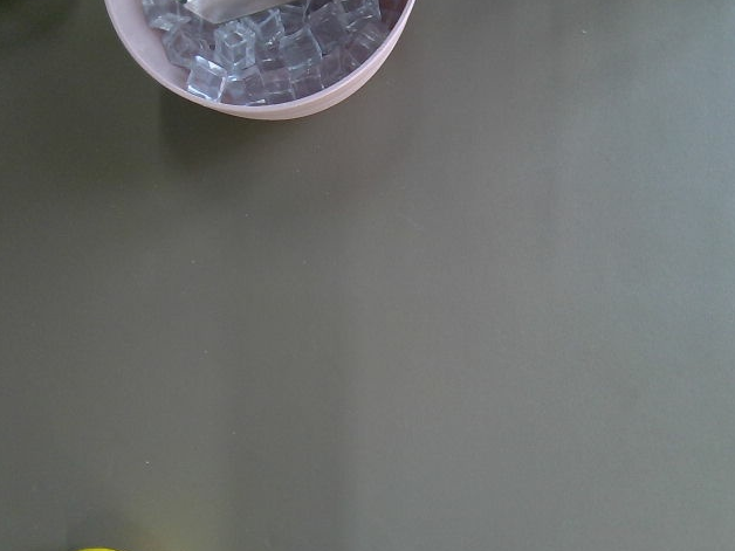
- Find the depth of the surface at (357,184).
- About 16.2 inches.
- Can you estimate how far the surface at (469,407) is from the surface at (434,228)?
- About 5.3 inches.
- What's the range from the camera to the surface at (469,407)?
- About 15.6 inches.
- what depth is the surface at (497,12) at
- About 16.0 inches.
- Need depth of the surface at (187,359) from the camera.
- About 16.4 inches.
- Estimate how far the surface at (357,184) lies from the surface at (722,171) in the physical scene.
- About 10.5 inches.
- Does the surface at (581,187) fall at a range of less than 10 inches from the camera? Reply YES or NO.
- NO.
